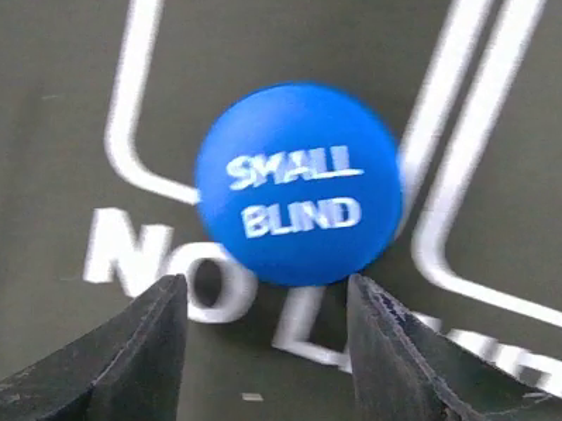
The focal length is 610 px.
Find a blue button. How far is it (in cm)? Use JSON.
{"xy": [297, 168], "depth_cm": 12.7}
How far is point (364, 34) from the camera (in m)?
0.13
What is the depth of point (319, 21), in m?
0.13
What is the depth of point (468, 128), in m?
0.14
